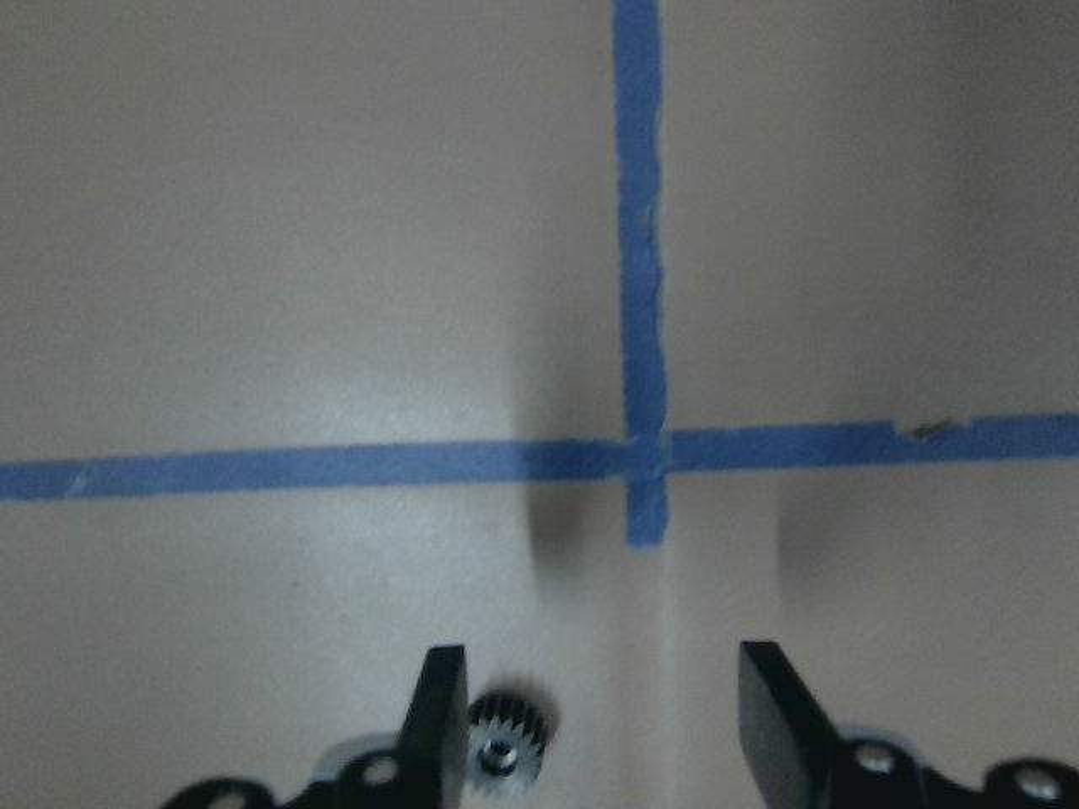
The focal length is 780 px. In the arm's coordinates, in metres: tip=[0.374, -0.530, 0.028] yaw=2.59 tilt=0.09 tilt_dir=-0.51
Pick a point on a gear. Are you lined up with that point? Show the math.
Gear: at (508, 728)
Where the gripper would land: (603, 627)
Gap right in the image ≈ -0.024 m
Gap up in the image ≈ -0.024 m
Image right, in the arm's axes = (cos(yaw), sin(yaw)) = (cos(2.59), sin(2.59)) = (-0.852, 0.524)
Image up, in the arm's axes = (-sin(yaw), cos(yaw)) = (-0.524, -0.852)
Move = gap right × image right + gap up × image up = -0.024 × (-0.852, 0.524) + (-0.024) × (-0.524, -0.852) = (0.033, 0.008) m
Target = tip + move = (0.374, -0.530) + (0.033, 0.008) = (0.407, -0.522) m
Length of the move = √(0.033² + 0.008²) = 0.034 m
Lined up (within 0.02 m)? 0.034 ≥ 0.02, so no
